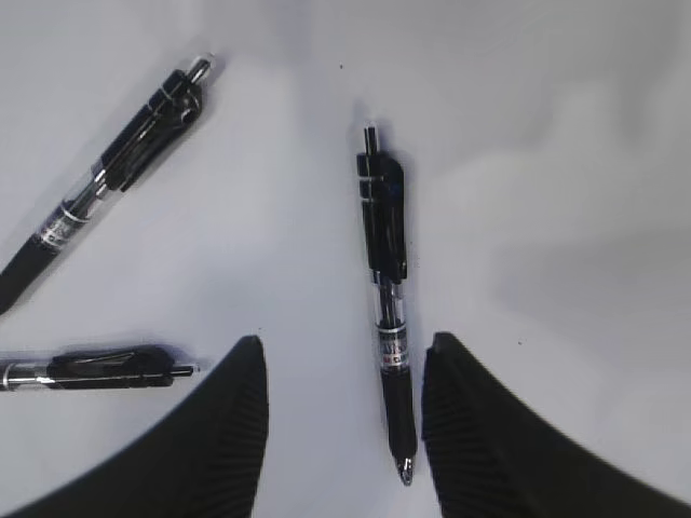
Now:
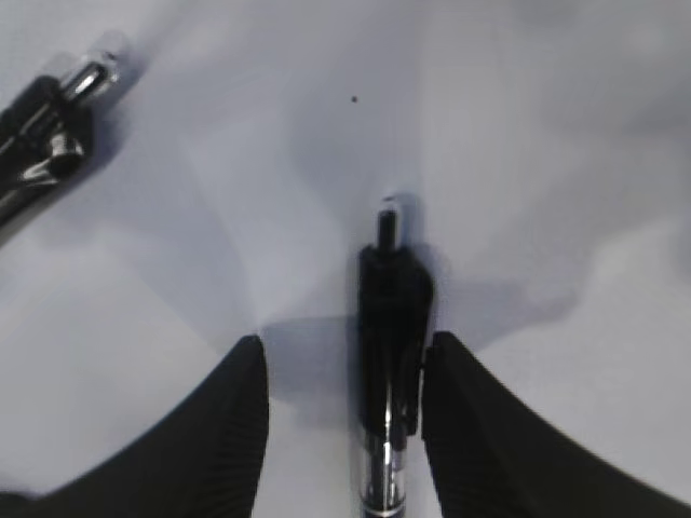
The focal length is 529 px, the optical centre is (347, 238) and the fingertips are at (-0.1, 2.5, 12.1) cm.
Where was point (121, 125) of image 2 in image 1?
[216, 95]
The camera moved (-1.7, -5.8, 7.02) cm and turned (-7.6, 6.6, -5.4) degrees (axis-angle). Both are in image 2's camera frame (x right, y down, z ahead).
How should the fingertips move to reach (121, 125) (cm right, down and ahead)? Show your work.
Match in image 1: (216, 95)
Lens distortion: small
Corrected for the turn = (216, 95) rotated by (7.6, -6.6, 5.4) degrees = (160, -6)
Shift in y = -6 - 125 = -131 px
Pixels from centre = -6 - 238 = -244 px
Depth = (focal length * move down - pixels from centre * move ahead) / shift = (529 * (-5.8) - (-244) * 7.02) / (-131) = (-3068.2 - (-1712.88)) / (-131) = -1355.32 / (-131) = 10.3 cm
Right of the camera = (x - centre x) * depth / focal length = (121 - 347) * 10.3 / 529 = -4.4 cm
Down from the camera = (y - centre y) * depth / focal length = (125 - 238) * 10.3 / 529 = -2.2 cm
From the fingertips = (right, down, depth) - fingertips = (-4.4, -2.2, 10.3) - (-0.1, 2.5, 12.1) = (-4.3, -4.7, -1.8) cm
Would closing now pinch that exact spot? no
